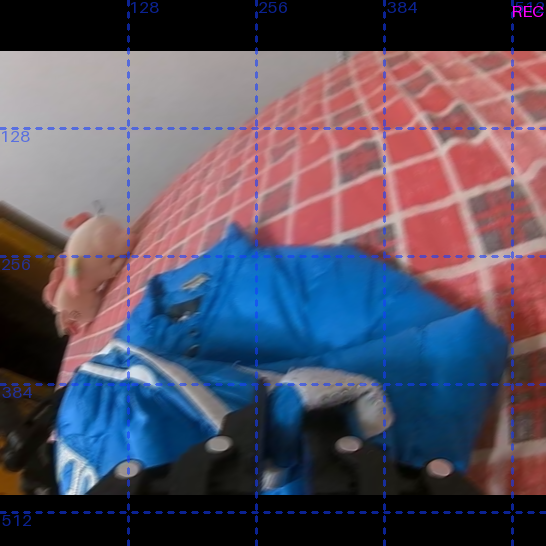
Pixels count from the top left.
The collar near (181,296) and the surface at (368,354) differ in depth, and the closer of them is the surface at (368,354).
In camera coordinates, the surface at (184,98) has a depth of 83.7 centimetres.
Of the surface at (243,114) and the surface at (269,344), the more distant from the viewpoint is the surface at (243,114).
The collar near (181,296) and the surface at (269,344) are 15.8 centimetres apart.
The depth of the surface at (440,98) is 21.1 centimetres.
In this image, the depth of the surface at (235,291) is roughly 24.4 centimetres.
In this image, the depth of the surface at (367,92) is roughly 29.3 centimetres.
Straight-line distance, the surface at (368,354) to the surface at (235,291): 14.5 centimetres.
